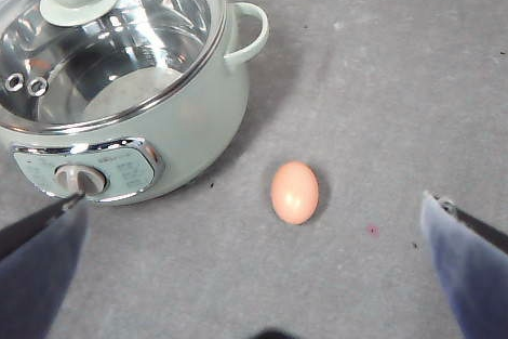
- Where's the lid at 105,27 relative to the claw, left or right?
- It's left for the lid at 105,27.
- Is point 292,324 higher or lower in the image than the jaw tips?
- In the image, point 292,324 appears lower than the jaw tips.
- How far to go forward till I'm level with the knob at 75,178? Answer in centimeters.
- 22.5 centimeters from the fingertips.
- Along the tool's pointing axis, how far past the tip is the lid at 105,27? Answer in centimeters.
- 39.0 centimeters along the approach axis.
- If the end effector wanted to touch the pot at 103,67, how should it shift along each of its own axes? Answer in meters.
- The TCP reaches the pot at 103,67 after a tool-frame translation of 0.176 meters to the left, 0.074 meters down and 0.394 meters forward.
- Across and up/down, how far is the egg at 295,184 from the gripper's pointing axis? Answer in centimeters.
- In the gripper frame, pointing the fingers straight at the egg at 295,184 calls for a shift of 2.6 centimeters to the right and 14.2 centimeters down.
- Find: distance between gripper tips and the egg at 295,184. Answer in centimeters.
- I'd put it at 29.7 centimeters.
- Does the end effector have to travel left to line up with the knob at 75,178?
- Yes
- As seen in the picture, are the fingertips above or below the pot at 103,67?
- In the picture, the fingertips are below the pot at 103,67.
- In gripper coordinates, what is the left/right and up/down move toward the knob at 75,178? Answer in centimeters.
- You'd move 15.1 centimeters to the left and 11.6 centimeters down.
